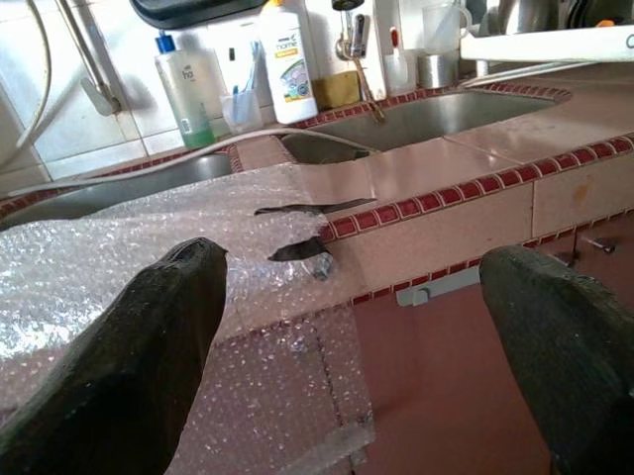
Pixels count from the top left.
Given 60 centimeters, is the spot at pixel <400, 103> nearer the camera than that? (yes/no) No
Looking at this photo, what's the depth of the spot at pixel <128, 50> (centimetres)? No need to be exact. 73 centimeters
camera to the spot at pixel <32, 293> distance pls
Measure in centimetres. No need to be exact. 31 centimeters
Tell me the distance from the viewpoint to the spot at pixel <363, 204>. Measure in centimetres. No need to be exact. 36 centimeters
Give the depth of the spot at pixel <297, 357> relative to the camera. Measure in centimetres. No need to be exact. 36 centimeters
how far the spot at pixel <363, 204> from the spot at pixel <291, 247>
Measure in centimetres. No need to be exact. 9 centimeters
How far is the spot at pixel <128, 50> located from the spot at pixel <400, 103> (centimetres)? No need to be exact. 53 centimeters
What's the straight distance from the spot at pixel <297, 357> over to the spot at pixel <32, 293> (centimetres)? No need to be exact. 22 centimeters
